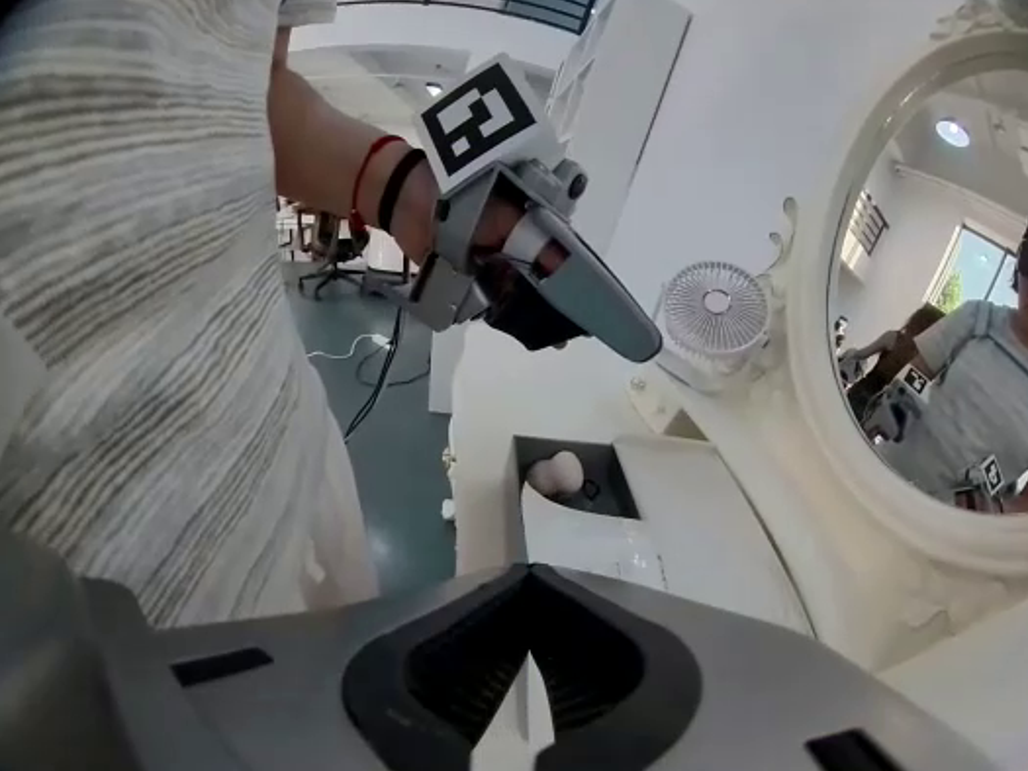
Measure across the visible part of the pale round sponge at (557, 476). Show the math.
Physical size ≈ 4.7 cm
Edges: (540, 460), (575, 494)
Size in the image = √((575 - 540)² + (494 - 460)²) = 49 px
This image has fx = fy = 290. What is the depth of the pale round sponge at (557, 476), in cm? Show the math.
Depth = focal length × physical size / size in the image = 290 × 4.7 / 49 = 27.8 cm
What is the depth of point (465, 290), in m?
0.17
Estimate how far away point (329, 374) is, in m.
1.48
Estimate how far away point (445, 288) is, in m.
0.17
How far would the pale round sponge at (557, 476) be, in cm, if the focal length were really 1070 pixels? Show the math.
Depth = focal length × physical size / size in the image = 1070 × 4.7 / 49 = 102.6 cm
